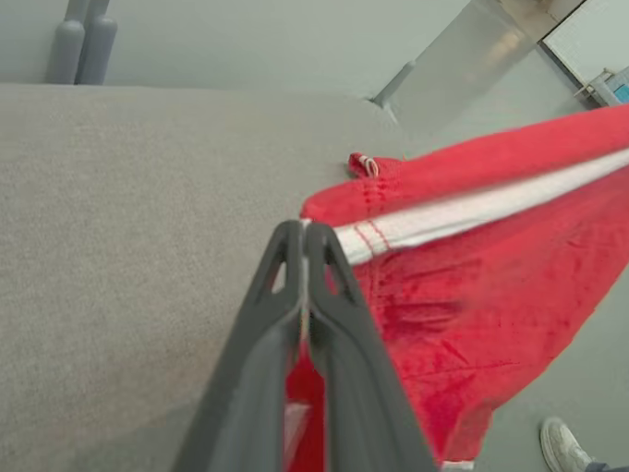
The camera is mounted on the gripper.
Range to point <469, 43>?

around 2330 mm

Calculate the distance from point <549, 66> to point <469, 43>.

around 937 mm

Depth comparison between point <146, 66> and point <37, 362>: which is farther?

point <146, 66>

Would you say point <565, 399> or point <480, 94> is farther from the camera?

point <480, 94>

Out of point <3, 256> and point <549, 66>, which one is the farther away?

point <549, 66>

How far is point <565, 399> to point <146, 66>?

around 1171 mm

